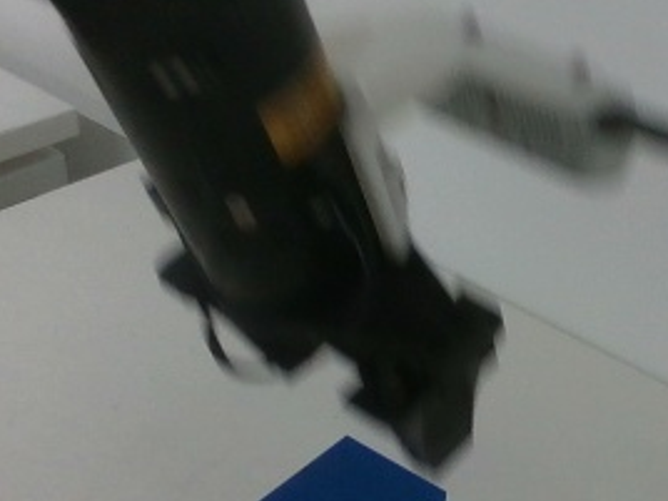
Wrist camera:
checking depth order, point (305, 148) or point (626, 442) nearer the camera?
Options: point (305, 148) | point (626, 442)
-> point (305, 148)
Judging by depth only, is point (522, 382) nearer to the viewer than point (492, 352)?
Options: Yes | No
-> No
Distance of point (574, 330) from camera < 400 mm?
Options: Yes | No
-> No
